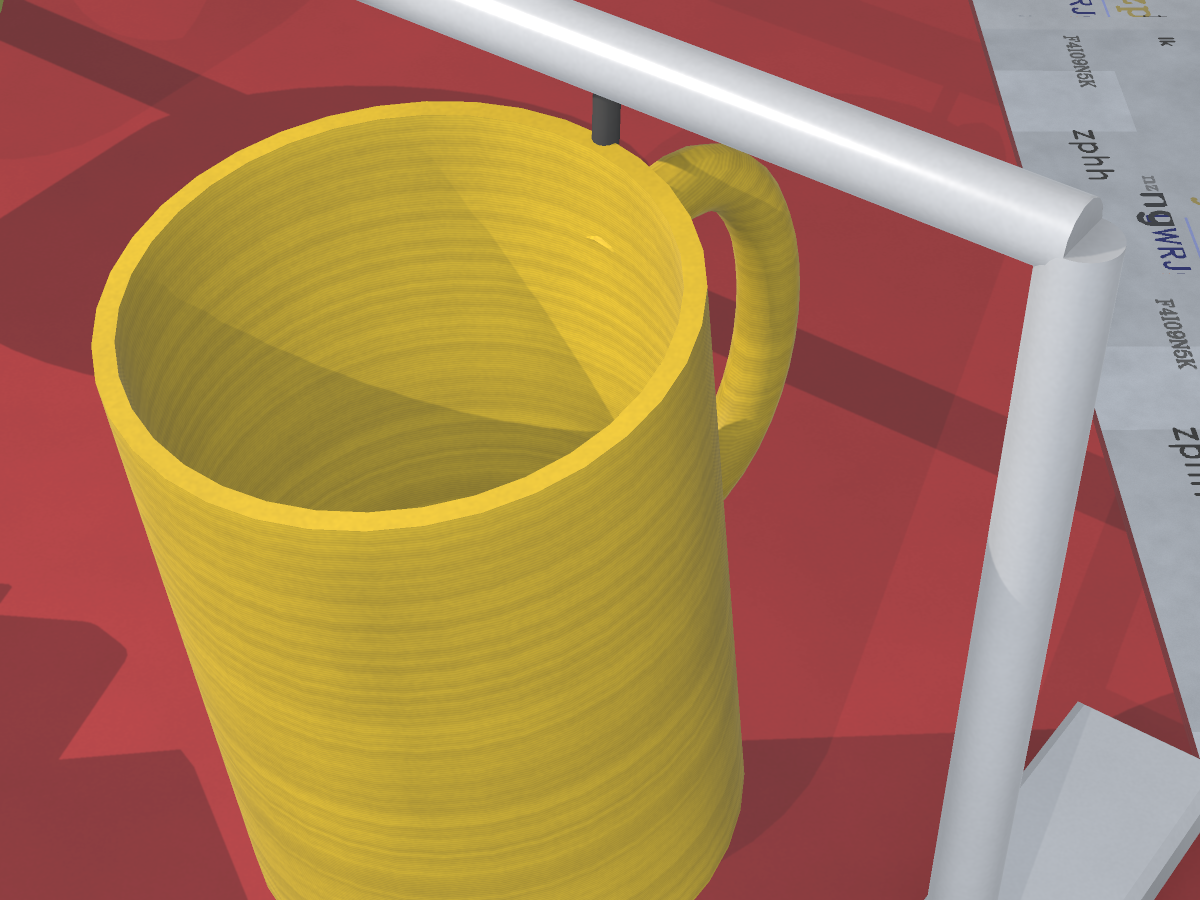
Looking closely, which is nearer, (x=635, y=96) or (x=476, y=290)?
(x=635, y=96)

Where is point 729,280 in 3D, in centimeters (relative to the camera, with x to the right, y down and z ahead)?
(3.0, -3.9, 56.9)

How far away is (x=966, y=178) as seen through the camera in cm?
29.8

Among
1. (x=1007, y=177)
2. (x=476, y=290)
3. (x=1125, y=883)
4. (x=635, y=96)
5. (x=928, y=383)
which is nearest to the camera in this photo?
(x=1007, y=177)

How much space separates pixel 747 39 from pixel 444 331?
0.995ft

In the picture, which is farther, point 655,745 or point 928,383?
point 928,383

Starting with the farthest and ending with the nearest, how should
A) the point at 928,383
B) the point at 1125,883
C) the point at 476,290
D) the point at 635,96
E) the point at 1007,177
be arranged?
the point at 928,383
the point at 1125,883
the point at 476,290
the point at 635,96
the point at 1007,177

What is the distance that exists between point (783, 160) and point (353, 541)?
74mm

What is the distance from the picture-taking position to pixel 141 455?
0.301 meters

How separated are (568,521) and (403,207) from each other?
0.075 m

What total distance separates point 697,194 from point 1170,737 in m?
0.171

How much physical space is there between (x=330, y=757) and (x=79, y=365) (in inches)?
9.24

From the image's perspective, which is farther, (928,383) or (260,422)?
(928,383)

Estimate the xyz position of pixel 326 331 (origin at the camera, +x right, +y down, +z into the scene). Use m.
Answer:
(-0.041, -0.018, 0.365)

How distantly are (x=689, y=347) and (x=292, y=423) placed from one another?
3.50 inches

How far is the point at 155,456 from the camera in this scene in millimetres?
300

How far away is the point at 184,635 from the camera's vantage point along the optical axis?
336mm

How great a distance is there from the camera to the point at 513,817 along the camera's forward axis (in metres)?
0.334

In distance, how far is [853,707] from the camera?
1.524 ft

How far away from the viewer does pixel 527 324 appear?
1.206ft

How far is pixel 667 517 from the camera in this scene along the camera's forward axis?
31.3cm

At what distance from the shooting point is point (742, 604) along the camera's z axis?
486 mm

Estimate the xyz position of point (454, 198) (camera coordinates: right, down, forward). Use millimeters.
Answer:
(-21, -36, 352)
